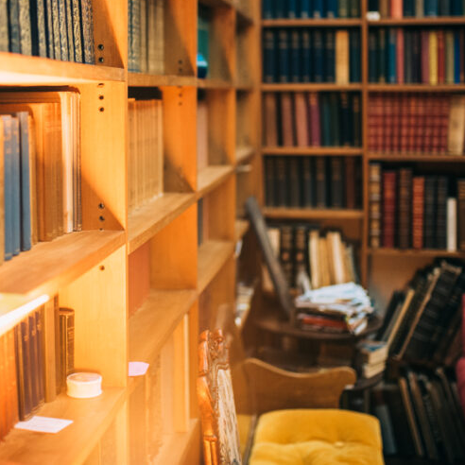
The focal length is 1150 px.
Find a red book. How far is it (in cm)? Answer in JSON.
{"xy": [387, 208], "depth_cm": 392.7}
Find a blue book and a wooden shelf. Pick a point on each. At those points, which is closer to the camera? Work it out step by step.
Blue book: pixel (25, 183), depth ~ 160.7 cm
Wooden shelf: pixel (8, 69), depth ~ 136.5 cm
Compare the depths: 136.5 < 160.7
Closer to the camera: wooden shelf
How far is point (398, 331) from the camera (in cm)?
376.7
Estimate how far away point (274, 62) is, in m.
4.015
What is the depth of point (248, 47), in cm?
391.6
